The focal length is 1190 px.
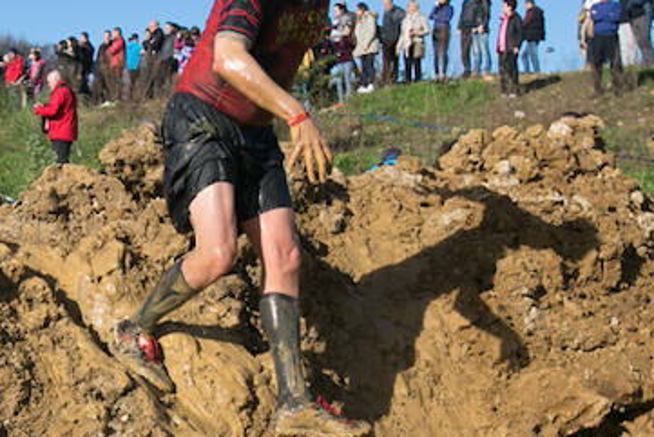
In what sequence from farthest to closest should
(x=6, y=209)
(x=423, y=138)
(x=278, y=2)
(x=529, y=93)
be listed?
(x=529, y=93), (x=423, y=138), (x=6, y=209), (x=278, y=2)

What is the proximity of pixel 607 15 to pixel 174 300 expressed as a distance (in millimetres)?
15486

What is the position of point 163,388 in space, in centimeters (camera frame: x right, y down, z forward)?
(-59, 62, 425)

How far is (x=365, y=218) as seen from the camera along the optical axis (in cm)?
623

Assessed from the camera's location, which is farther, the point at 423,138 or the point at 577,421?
the point at 423,138

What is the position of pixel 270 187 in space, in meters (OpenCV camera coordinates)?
(-0.21, -0.11, 4.43)

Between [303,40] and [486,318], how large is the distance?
69.4 inches

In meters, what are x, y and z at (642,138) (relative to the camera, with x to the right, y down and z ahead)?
(4.61, -1.15, 17.87)

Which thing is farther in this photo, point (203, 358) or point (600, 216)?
point (600, 216)

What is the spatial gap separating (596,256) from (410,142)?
11.5 metres

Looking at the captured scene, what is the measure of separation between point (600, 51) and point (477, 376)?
1484cm

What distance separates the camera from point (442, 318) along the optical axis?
5.52m

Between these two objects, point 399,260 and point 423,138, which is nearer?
point 399,260

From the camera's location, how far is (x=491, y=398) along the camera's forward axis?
17.2 ft

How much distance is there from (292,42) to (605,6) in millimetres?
14990

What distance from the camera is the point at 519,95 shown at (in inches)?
812

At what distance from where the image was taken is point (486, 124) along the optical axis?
1874 centimetres

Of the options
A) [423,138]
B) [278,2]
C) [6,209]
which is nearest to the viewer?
[278,2]

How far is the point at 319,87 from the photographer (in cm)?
1868

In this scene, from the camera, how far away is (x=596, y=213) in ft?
19.9

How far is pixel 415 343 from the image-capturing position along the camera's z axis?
211 inches

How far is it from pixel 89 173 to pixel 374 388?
1674 mm

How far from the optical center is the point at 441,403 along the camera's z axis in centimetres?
513
